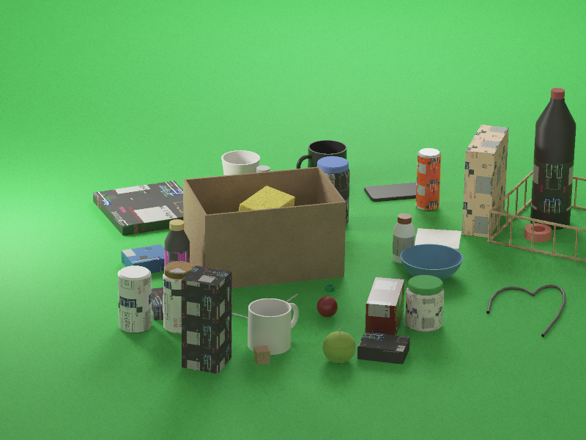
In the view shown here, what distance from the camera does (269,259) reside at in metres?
4.95

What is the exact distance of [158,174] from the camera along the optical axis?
18.094 feet

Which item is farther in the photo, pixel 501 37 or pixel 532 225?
pixel 501 37

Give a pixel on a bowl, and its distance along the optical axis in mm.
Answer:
(431, 260), 5058 mm

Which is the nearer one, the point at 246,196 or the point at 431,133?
the point at 246,196

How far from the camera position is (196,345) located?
15.054 feet

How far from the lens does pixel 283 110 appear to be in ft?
19.39

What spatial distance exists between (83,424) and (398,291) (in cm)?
74.2

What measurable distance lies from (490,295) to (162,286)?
697mm

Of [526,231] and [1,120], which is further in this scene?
[1,120]

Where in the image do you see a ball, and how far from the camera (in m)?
[327, 306], 4.808 m

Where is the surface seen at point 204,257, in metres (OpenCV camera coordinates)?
(-0.183, 0.078, 4.920)

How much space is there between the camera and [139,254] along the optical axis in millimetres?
5038

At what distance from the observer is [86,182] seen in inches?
215.17

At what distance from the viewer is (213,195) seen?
16.657 feet

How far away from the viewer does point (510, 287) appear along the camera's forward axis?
16.277ft

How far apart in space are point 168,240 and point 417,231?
2.026 feet

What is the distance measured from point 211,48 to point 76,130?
2.231 ft

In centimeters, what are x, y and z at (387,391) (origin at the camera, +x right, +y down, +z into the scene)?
(17.9, 32.5, 454.1)
